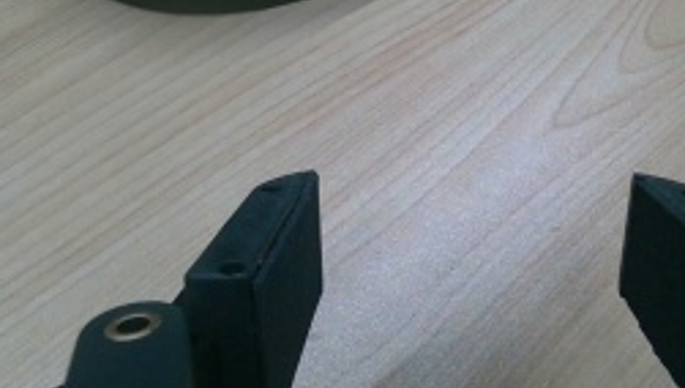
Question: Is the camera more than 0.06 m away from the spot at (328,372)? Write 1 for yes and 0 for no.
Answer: 1

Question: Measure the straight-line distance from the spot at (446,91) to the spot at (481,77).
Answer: 0.01 m

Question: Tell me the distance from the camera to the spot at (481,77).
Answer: 0.17 m

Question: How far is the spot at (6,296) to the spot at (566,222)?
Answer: 0.13 m

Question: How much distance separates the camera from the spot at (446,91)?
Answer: 0.17 m

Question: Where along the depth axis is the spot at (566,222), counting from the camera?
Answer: 0.14 m

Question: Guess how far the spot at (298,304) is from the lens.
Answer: 0.09 m

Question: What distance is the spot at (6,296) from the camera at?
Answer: 0.15 m

